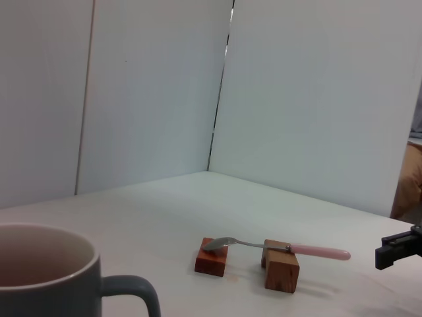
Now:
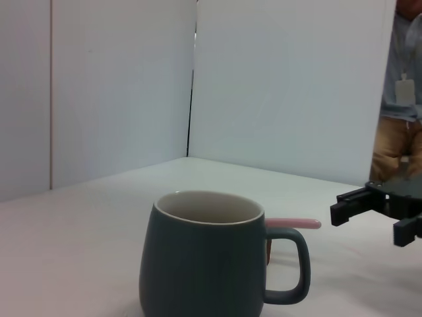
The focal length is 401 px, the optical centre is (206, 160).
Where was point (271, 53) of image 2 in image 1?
[301, 75]
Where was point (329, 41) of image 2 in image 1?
[361, 68]
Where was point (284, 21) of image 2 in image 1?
[317, 44]
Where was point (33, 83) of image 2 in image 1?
[70, 89]
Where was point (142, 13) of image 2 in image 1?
[177, 26]
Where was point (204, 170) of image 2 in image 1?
[224, 186]
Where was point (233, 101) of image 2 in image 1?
[259, 119]
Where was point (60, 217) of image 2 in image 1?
[86, 225]
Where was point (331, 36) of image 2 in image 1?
[364, 63]
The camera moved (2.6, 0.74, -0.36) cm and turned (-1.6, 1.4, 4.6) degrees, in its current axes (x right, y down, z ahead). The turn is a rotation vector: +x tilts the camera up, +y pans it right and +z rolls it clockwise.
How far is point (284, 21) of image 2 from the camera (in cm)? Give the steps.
Match in image 1: (317, 44)
Lens distortion: small
With the camera's turn undone = (317, 44) rotated by (1.6, -1.4, -4.6) degrees = (297, 24)
Shift in x = 297 - 284 = 13 px
Pixels from centre = 297 - 206 = 91 px
Depth = (focal length * move right - pixels from centre * move ahead) / shift = (401 * 2.6 - 91 * (-0.36)) / 13 = (1042.6 - (-32.76)) / 13 = 1075.36 / 13 = 82.7 cm
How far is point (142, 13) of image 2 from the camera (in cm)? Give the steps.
Match in image 1: (177, 26)
Lens distortion: small
With the camera's turn undone = (177, 26) rotated by (1.6, -1.4, -4.6) degrees = (156, 16)
Shift in x = 156 - 142 = 14 px
Pixels from centre = 156 - 206 = -50 px
Depth = (focal length * move right - pixels from centre * move ahead) / shift = (401 * 2.6 - (-50) * (-0.36)) / 14 = (1042.6 - 18) / 14 = 1024.6 / 14 = 73.2 cm
